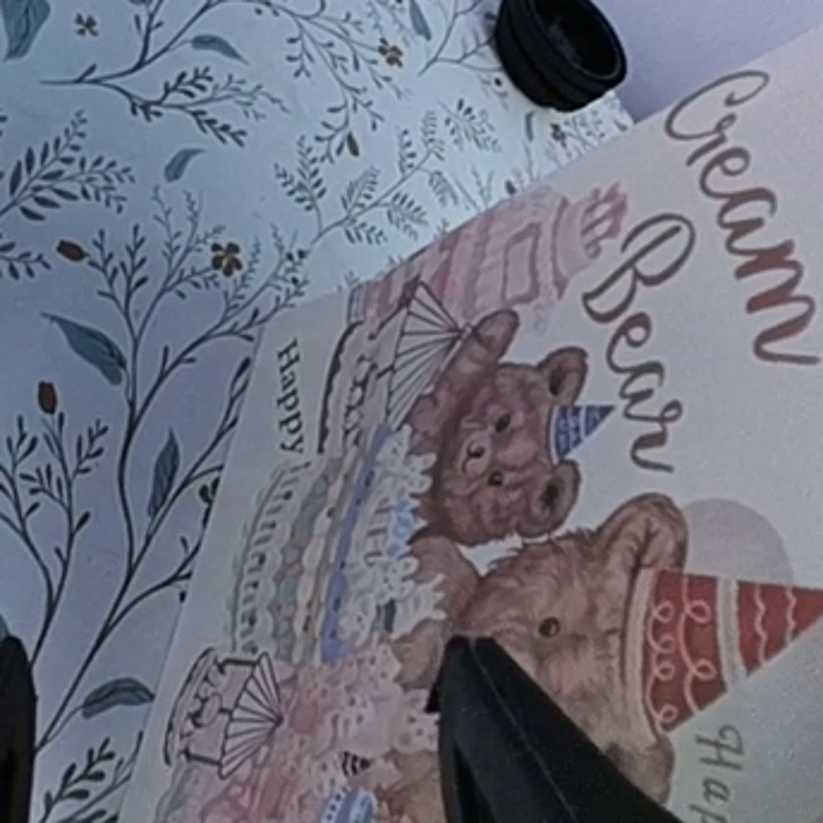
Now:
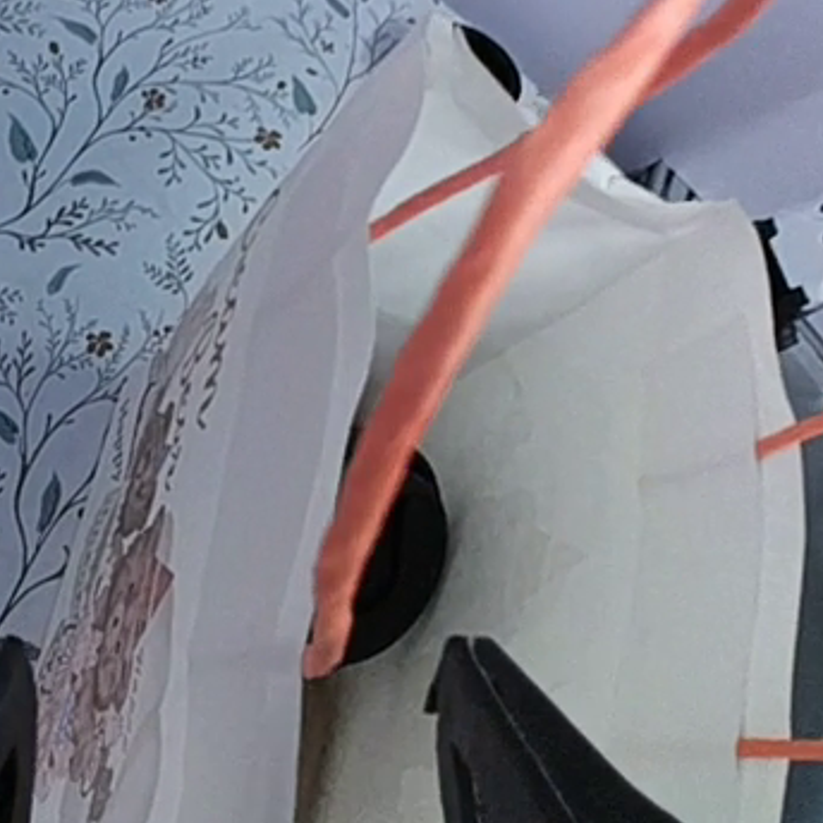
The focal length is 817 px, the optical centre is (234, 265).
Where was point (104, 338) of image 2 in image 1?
[231, 252]
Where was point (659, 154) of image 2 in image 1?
hidden
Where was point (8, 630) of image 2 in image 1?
[105, 661]
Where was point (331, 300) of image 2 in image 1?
moved
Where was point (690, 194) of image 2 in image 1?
hidden
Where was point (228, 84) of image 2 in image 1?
out of view
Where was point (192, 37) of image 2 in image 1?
out of view
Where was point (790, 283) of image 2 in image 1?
out of view
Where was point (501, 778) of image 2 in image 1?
on the gripper
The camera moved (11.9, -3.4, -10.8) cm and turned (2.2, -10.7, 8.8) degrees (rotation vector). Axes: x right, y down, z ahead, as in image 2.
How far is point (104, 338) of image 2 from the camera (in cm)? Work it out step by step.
Match in image 1: (231, 252)
Lens distortion: small
With the camera's turn undone = (231, 252) rotated by (-2.2, 10.7, -8.8) degrees = (385, 272)
Parallax in x = 385 - 104 = 281 px
Pixels from centre = 385 - 234 = 151 px
Depth = (focal length · move right - pixels from centre · move ahead) / parallax = (817 · 11.9 - 151 · (-10.8)) / 281 = (9722.3 - (-1630.8)) / 281 = 11353.1 / 281 = 40.4 cm
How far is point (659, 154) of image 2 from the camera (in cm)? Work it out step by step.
Match in image 1: hidden, so can't triangulate
Estimated depth ≈ 68.9 cm
